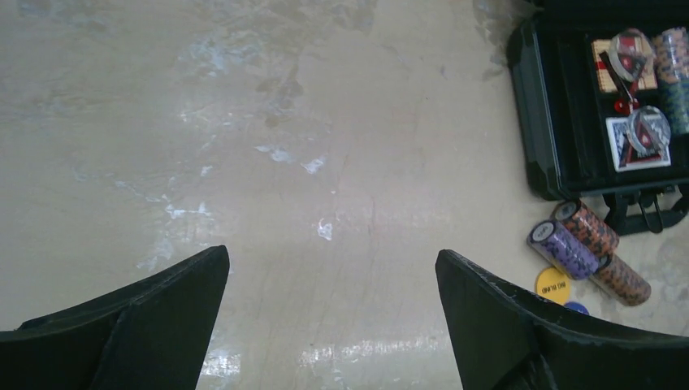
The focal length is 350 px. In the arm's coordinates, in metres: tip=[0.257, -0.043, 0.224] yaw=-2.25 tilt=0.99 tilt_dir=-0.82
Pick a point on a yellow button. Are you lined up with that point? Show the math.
Yellow button: at (553, 288)
Where the gripper would land if lowered vertically: (293, 248)
Error right in the image ≈ 0.314 m
Error up in the image ≈ -0.046 m
Image right, in the arm's axes = (cos(yaw), sin(yaw)) = (cos(-2.25), sin(-2.25)) = (-0.628, -0.778)
Image up, in the arm's axes = (-sin(yaw), cos(yaw)) = (0.778, -0.628)
Move = error right × image right + error up × image up = 0.314 × (-0.628, -0.778) + (-0.046) × (0.778, -0.628) = (-0.233, -0.215) m
Goal = tip + move = (0.257, -0.043) + (-0.233, -0.215) = (0.024, -0.258) m
Length of the move = √((-0.233)² + (-0.215)²) = 0.317 m
Lined up (within 0.02 m)? 0.317 ≥ 0.02, so no
